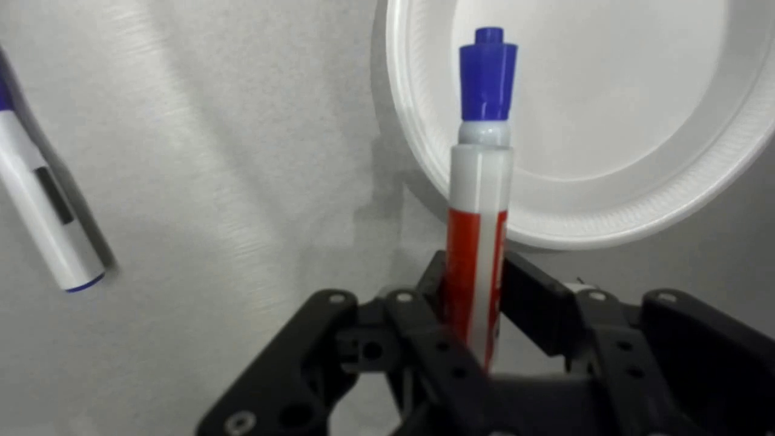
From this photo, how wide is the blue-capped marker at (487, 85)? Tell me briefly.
The blue-capped marker at (487, 85): about 0.018 m.

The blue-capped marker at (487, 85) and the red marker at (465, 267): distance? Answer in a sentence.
I'd say 0.055 m.

